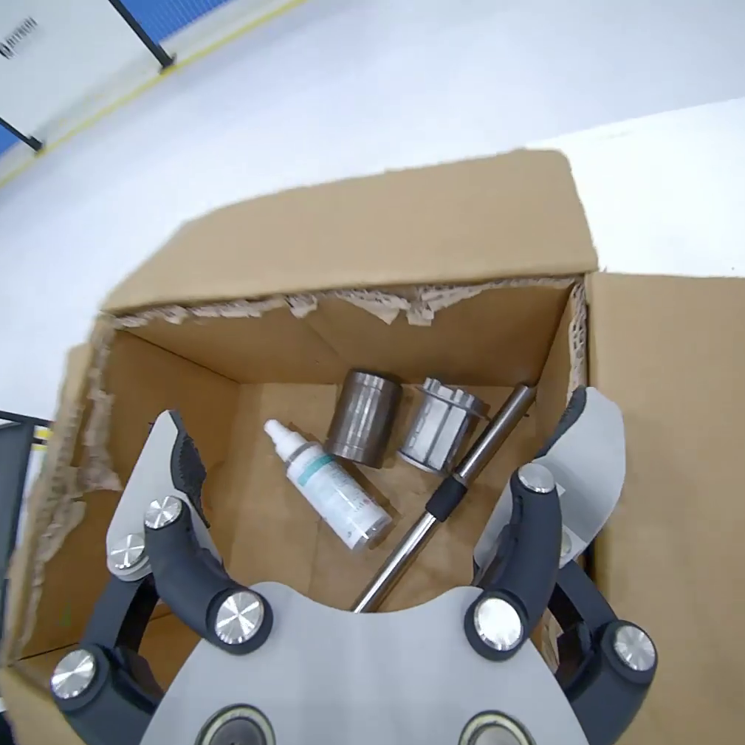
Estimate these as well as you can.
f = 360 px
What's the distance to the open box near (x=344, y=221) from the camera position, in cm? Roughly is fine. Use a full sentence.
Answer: The estimated depth of the open box near (x=344, y=221) from the camera is 20 cm.
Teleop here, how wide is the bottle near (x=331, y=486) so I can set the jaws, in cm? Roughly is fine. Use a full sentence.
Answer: The width of the bottle near (x=331, y=486) is 4 cm.
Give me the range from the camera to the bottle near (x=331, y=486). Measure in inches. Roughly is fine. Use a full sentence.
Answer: The distance between the lens and the bottle near (x=331, y=486) is 11 in.
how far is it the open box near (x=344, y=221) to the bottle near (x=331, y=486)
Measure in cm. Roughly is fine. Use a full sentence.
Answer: From the open box near (x=344, y=221) to the bottle near (x=331, y=486) it is 19 cm.
